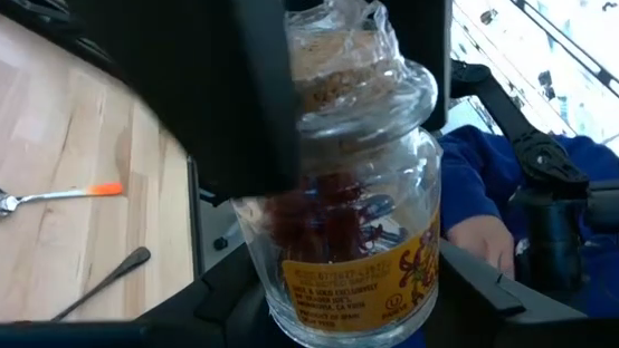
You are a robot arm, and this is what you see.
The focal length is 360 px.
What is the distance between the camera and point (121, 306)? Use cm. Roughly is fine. Point (121, 306) sits about 38 centimeters away.
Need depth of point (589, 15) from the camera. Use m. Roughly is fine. Estimated at 3.30 meters.
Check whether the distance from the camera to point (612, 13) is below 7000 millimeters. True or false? True
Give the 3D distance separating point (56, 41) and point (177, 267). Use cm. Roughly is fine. My estimate is 36 centimeters.
